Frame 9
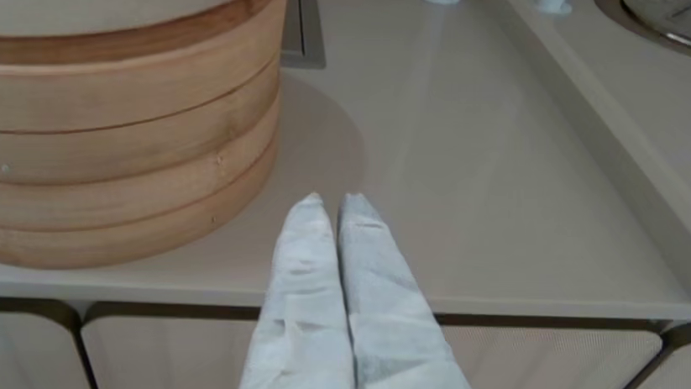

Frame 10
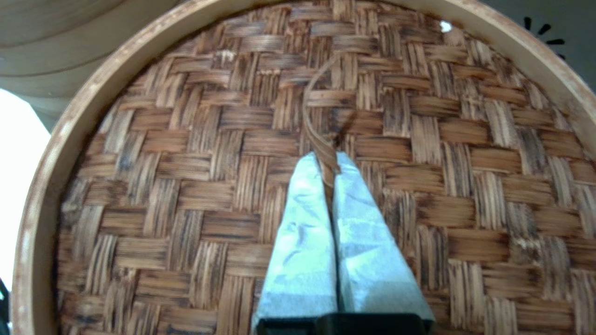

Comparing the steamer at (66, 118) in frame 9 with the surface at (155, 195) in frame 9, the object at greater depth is the surface at (155, 195) in frame 9.
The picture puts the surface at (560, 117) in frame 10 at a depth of 13.9 centimeters.
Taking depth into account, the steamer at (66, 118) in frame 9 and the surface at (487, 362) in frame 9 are 31.1 centimeters apart.
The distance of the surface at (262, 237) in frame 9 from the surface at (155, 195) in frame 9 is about 8.2 centimeters.
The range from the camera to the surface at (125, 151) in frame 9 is 27.1 centimeters.
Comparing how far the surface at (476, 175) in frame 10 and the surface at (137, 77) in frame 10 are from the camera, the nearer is the surface at (476, 175) in frame 10.
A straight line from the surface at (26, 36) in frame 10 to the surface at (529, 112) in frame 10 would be 30.8 centimeters long.
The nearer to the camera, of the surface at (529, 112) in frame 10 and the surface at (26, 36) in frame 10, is the surface at (529, 112) in frame 10.
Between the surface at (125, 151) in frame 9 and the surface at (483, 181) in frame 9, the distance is 27.1 centimeters.
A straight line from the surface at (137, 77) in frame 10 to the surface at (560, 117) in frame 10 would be 21.6 centimeters long.
